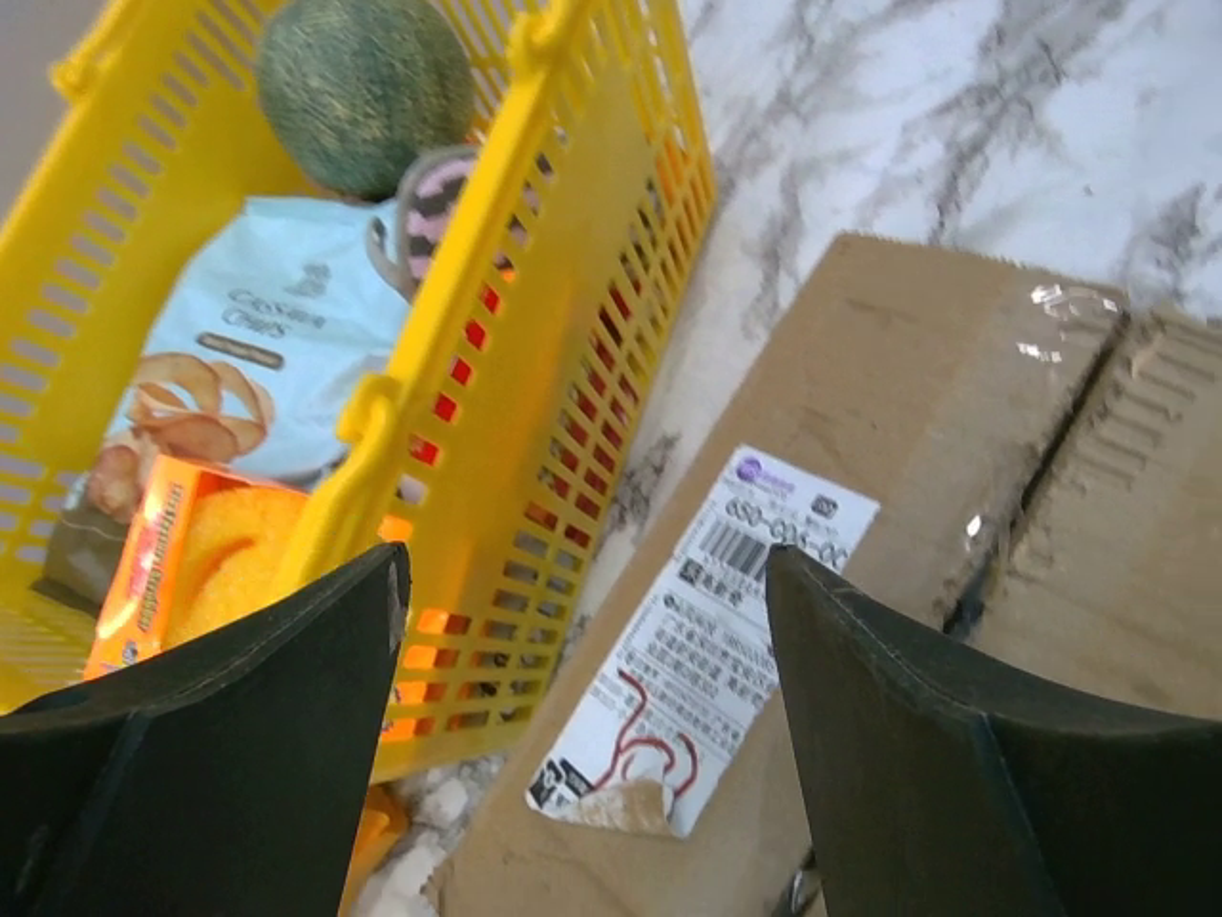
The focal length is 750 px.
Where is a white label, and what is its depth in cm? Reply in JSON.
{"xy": [676, 696], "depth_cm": 21.5}
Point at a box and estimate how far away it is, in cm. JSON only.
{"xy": [913, 386], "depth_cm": 22.1}
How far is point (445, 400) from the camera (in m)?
0.288
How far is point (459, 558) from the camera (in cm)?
31.1
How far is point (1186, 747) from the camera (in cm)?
4.1
